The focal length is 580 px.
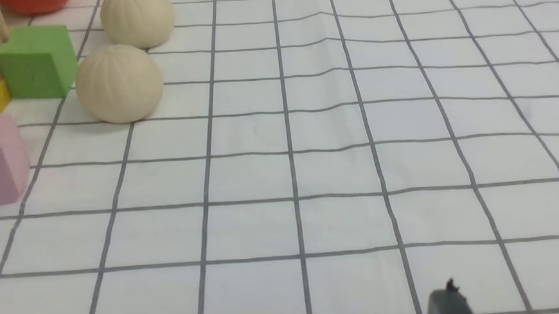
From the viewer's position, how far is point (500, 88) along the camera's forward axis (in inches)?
14.86

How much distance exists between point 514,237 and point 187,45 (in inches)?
10.63

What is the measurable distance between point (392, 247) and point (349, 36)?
209 mm

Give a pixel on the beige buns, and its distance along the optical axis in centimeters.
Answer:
(119,83), 34.8 centimeters

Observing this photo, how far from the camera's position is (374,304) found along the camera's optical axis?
0.824 feet

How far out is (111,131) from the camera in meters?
0.359

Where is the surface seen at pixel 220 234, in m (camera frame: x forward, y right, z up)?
(0.289, -0.029, -0.038)

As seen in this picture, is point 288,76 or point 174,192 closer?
point 174,192

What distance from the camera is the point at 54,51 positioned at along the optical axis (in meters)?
0.374

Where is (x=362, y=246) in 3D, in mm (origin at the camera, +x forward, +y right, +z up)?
(277, 40, -43)

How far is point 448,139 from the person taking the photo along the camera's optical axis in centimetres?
33.9

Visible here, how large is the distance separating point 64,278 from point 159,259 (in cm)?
4.4

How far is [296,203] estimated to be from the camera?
0.303m

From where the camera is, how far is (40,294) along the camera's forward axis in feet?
0.867

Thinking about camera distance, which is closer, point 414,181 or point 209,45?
point 414,181

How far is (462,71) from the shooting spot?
1.294 ft

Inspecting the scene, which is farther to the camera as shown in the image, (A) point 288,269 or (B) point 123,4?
(B) point 123,4

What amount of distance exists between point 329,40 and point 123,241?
0.225 m
